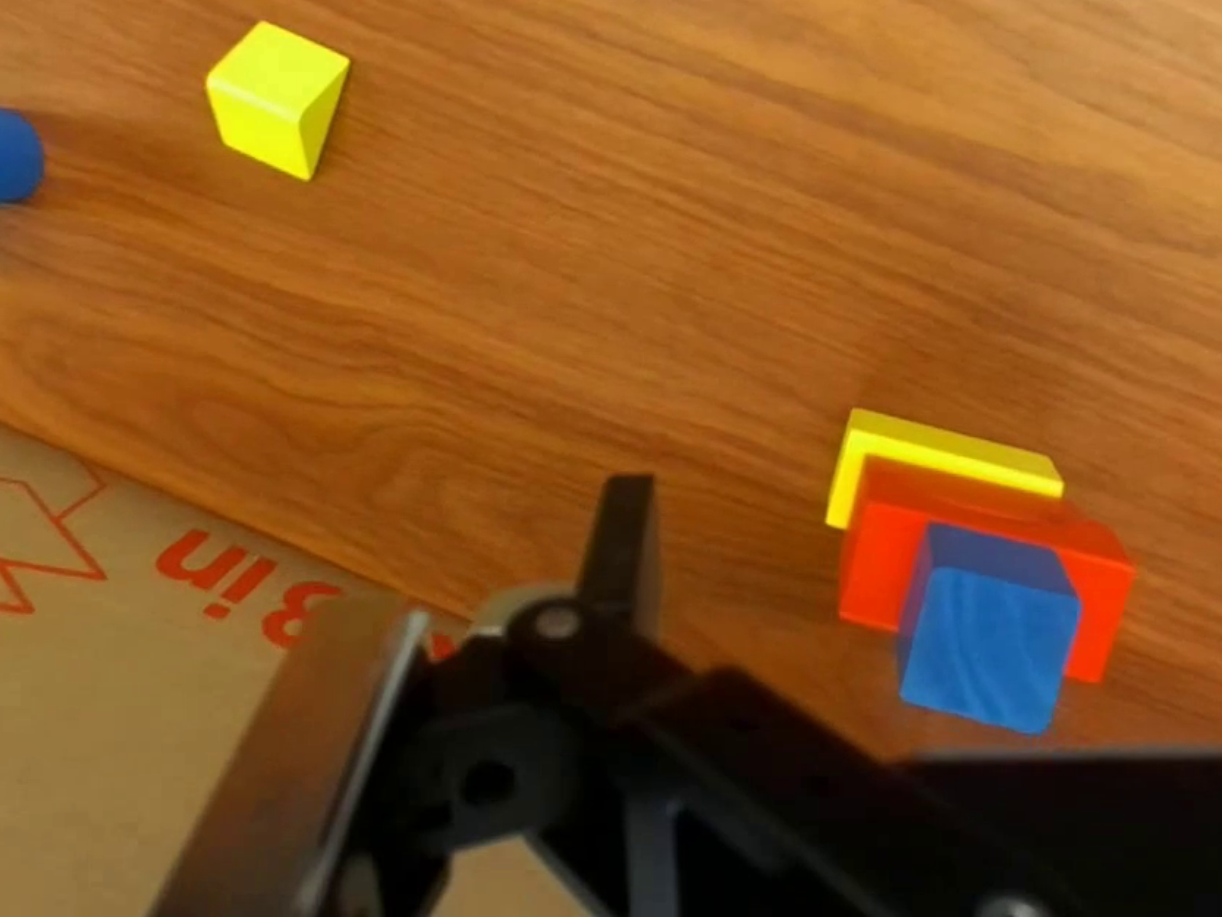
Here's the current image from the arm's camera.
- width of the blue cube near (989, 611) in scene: 3.3 cm
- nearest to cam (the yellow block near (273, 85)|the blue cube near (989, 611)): The blue cube
